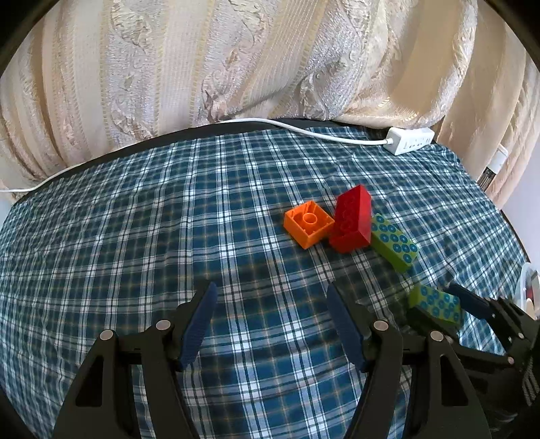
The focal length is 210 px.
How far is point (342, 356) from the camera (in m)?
0.123
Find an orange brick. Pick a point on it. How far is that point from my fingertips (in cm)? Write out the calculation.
Where the fingertips would meet: pixel (270, 282), depth ≈ 13.1 cm
Orange brick: pixel (309, 228), depth ≈ 17.4 cm
Ahead = object depth - fingertip depth = 17.4 - 13.1 = 4.3 cm
Right of the fingertips ≈ 3.3 cm
Down from the fingertips ≈ -3.5 cm
Total distance = √(ahead² + right² + down²) = √(4.3² + 3.3² + (-3.5)²) = 6.5 cm
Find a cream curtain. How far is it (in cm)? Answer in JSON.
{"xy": [236, 60], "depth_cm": 23.4}
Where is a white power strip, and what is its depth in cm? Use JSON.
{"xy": [409, 140], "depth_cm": 29.2}
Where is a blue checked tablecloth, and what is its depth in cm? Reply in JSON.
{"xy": [168, 236], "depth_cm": 18.2}
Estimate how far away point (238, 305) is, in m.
0.147
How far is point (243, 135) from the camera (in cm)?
30.9
